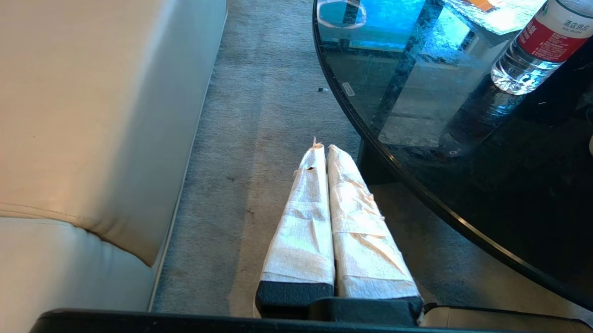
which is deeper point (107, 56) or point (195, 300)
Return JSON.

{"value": "point (195, 300)"}

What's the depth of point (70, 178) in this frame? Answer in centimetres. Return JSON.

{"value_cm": 33.5}

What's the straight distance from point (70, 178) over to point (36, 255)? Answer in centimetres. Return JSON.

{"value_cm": 8.5}

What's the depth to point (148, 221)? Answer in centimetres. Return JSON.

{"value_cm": 45.7}

